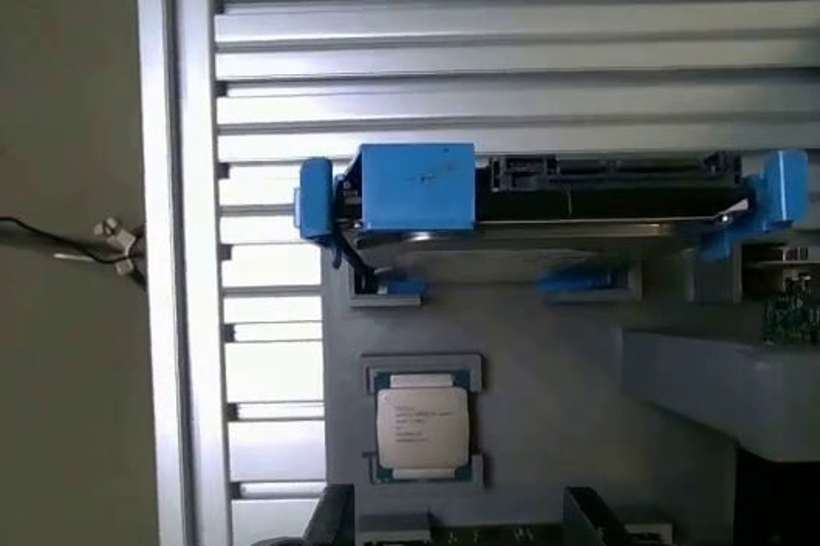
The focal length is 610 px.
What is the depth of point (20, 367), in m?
1.11
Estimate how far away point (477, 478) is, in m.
0.28
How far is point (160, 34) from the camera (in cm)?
28.9
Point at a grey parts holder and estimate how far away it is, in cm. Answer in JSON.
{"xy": [791, 402], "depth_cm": 15.4}
